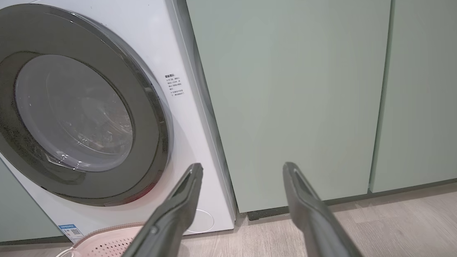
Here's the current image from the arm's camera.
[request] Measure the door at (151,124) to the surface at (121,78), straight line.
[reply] 4.4 inches
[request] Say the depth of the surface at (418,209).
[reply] 22.7 inches
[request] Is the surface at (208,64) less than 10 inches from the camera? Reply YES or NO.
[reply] NO
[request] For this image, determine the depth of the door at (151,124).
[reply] 19.1 inches
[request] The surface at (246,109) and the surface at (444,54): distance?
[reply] 19.0 inches
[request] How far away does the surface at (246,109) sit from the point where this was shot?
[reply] 20.0 inches
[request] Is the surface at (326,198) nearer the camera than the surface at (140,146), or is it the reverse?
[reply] the surface at (140,146)
